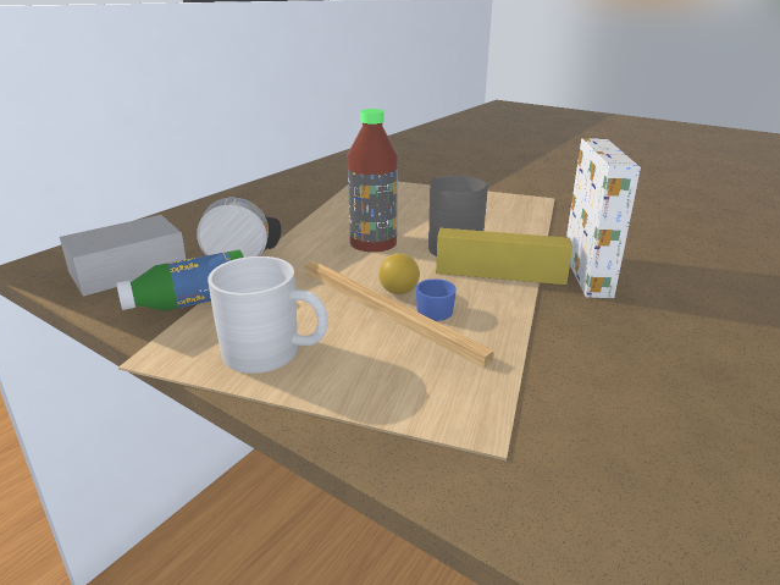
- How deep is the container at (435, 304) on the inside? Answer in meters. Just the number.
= 0.022
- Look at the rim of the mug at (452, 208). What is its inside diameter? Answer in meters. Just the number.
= 0.069
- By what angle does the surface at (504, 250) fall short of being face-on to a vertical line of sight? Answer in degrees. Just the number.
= 90
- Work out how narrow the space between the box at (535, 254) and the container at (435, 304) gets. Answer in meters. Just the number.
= 0.069
